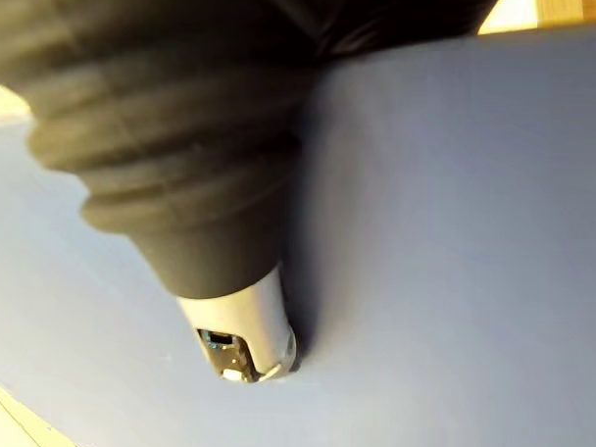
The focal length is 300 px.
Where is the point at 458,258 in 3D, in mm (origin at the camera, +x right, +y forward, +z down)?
(49, 90, 11)

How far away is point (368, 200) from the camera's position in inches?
3.31

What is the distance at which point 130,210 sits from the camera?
72mm

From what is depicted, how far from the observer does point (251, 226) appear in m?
0.08

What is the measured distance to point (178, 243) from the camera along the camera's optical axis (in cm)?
7.7

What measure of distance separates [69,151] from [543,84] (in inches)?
4.76

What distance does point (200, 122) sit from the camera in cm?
6.2

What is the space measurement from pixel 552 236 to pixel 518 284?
0.02m

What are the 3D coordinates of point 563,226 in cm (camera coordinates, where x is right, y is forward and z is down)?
(8.5, 9.5, 0.1)

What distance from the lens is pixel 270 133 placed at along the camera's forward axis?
0.07 meters

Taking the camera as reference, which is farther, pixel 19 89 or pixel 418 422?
pixel 418 422

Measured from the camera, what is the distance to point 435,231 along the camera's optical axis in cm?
8.2

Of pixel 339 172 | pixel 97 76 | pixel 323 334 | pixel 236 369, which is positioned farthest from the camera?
pixel 323 334

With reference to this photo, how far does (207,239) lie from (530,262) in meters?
0.10

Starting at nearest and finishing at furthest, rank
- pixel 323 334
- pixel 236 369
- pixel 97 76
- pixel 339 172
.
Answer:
pixel 97 76 → pixel 339 172 → pixel 236 369 → pixel 323 334

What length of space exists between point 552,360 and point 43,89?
0.600ft

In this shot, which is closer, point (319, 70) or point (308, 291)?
point (319, 70)

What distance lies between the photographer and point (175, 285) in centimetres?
9.0

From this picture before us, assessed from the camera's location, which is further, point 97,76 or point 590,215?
point 590,215

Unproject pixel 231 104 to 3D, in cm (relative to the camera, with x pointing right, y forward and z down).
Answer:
(-1.4, 6.2, -2.5)

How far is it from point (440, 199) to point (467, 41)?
35 millimetres

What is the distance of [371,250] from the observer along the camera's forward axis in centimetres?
10.0

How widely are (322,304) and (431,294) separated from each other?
0.05 meters
